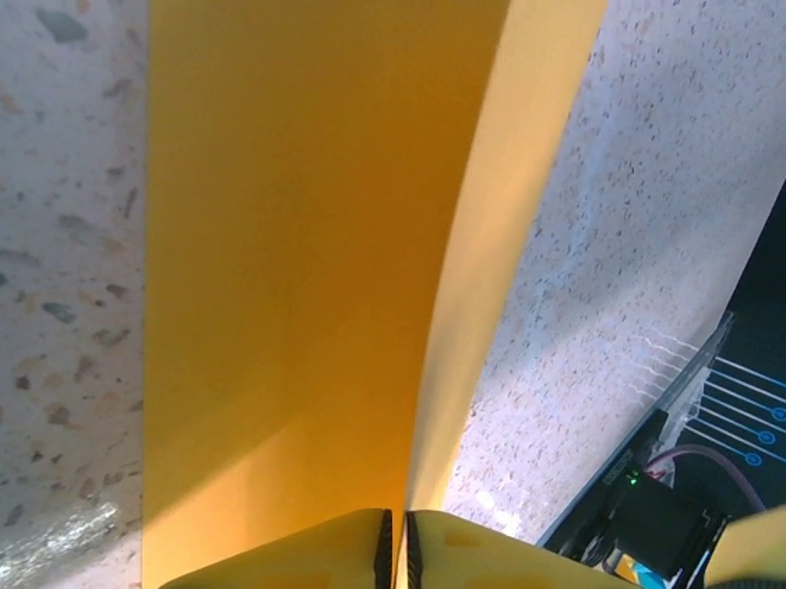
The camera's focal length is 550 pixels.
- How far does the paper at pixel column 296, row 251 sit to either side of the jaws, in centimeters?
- left by 1.7 cm
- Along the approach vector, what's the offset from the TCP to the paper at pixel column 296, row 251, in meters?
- 0.015 m
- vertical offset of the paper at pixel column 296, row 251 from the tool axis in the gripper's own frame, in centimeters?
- up by 4.5 cm
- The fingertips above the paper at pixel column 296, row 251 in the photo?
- no
